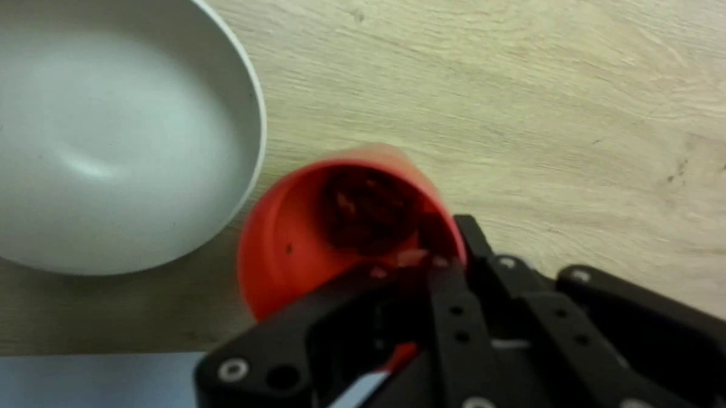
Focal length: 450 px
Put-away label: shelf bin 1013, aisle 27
I'd like the distance from the camera to the cup seen at (288,251).
175 mm
What's the z-distance of point (202,342) from the camera?
331 mm
Would you say point (110,198) is behind point (369,130), depth-wise, from the camera's view? Return a boolean.
false
How far into the scene is the bowl seen at (112,129), counting from the camera?
248 mm
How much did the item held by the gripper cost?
The photo can't tell us its price.
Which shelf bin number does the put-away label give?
The label gives shelf bin 1013.
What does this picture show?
A black gripper holds a red cup with small dark bits inside, next to a pale grey bowl on a light wood-grain surface.
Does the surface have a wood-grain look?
Yes, it does.
